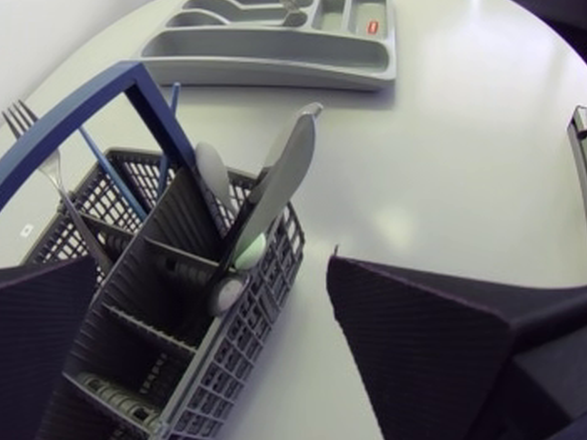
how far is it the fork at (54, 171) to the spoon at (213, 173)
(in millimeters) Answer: Best guess: 122 mm.
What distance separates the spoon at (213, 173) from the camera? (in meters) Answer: I'd say 0.231 m.
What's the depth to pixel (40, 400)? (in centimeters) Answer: Its depth is about 6.3 cm.
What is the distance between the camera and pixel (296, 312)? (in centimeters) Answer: Close to 30.6 cm.
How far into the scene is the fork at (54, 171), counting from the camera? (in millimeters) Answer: 234 mm from the camera.
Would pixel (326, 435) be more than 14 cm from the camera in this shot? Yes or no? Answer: yes
